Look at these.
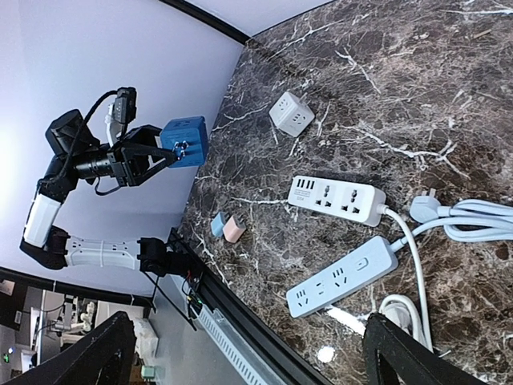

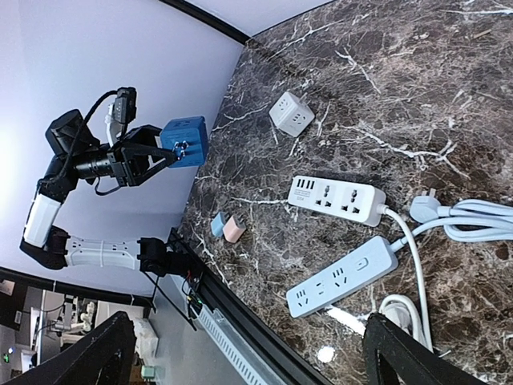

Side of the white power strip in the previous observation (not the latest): right.
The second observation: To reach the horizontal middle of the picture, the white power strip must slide left.
